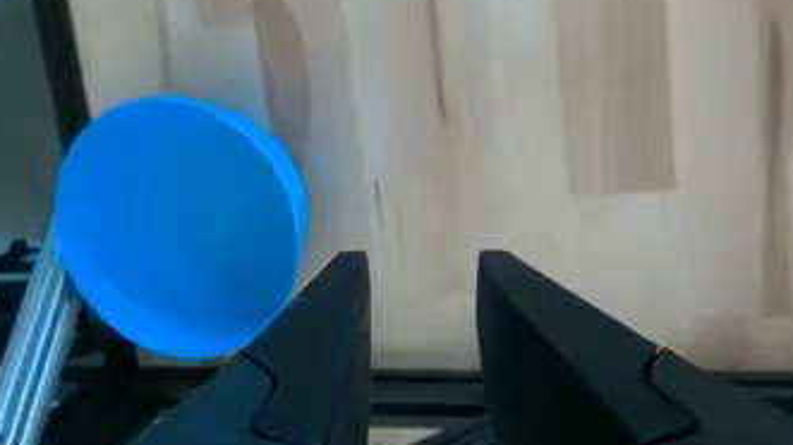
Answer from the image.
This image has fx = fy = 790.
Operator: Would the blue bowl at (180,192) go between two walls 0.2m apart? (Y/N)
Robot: Y.
